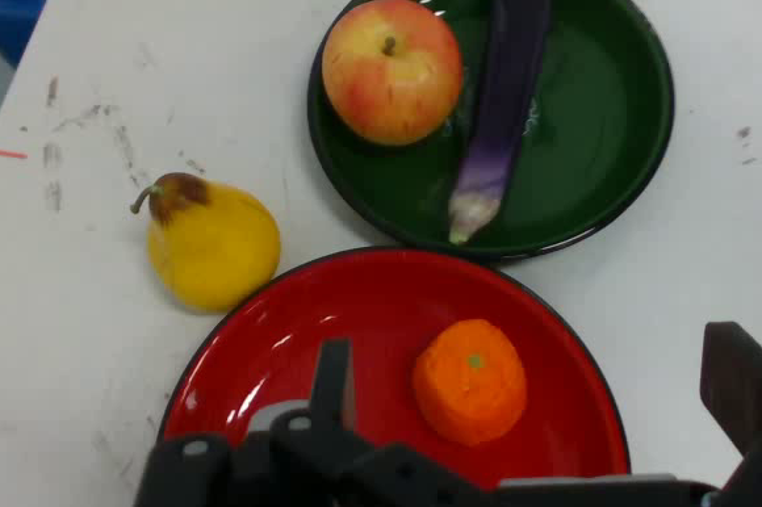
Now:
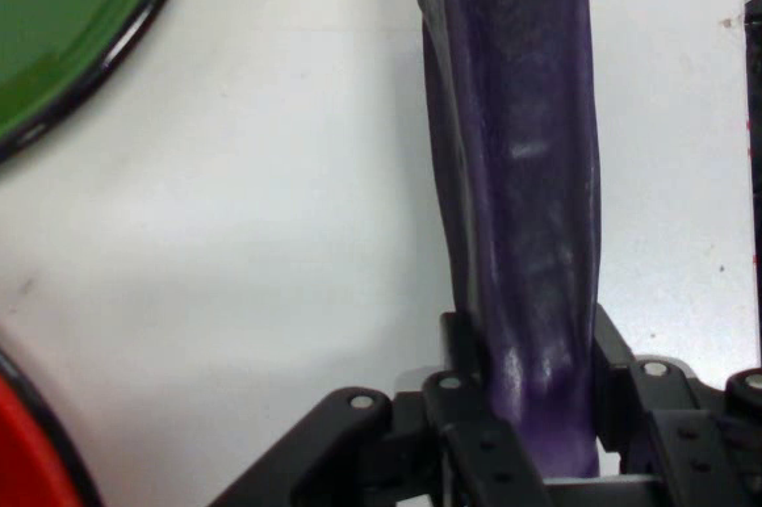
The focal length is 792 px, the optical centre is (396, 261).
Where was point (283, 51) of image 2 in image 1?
[684, 234]
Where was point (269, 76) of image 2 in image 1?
[676, 245]
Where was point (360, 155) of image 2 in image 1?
[722, 290]
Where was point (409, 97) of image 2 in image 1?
[750, 265]
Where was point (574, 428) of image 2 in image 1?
out of view
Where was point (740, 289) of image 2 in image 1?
out of view
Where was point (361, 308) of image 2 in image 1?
hidden
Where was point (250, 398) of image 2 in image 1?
[656, 403]
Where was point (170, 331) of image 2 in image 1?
[616, 362]
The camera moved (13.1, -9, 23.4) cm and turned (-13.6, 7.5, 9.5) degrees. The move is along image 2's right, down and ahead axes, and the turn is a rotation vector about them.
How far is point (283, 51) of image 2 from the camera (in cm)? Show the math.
In image 1: (684, 234)
Lens distortion: small
Corrected for the turn = (684, 234) rotated by (13.6, -7.5, -9.5) degrees = (557, 6)
Parallax in x = 557 - 283 = 274 px
Pixels from centre = 557 - 396 = 161 px
Depth = (focal length * move right - pixels from centre * move ahead) / parallax = (792 * 13.1 - 161 * 23.4) / 274 = (10375.2 - 3767.4) / 274 = 6607.8 / 274 = 24.1 cm
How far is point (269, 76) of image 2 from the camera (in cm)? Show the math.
In image 1: (676, 245)
Lens distortion: small
Corrected for the turn = (676, 245) rotated by (13.6, -7.5, -9.5) degrees = (550, 19)
Parallax in x = 550 - 269 = 281 px
Pixels from centre = 550 - 396 = 154 px
Depth = (focal length * move right - pixels from centre * move ahead) / parallax = (792 * 13.1 - 154 * 23.4) / 281 = (10375.2 - 3603.6) / 281 = 6771.6 / 281 = 24.1 cm
